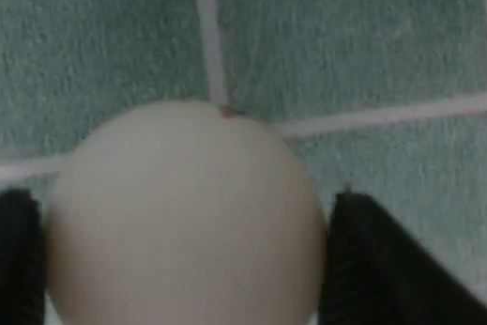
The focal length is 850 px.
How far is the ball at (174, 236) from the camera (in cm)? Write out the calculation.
Physical span ~ 3.7 cm
Edges: (45, 234), (325, 240)
Apparent span = sqrt((325 - 45)**2 + (240 - 234)**2) = 280 px
Distance = focal length * physical span / apparent span = 850 * 3.7 / 280 = 11.2 cm
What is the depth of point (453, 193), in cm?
14.7
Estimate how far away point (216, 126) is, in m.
0.113
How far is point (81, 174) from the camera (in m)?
0.111
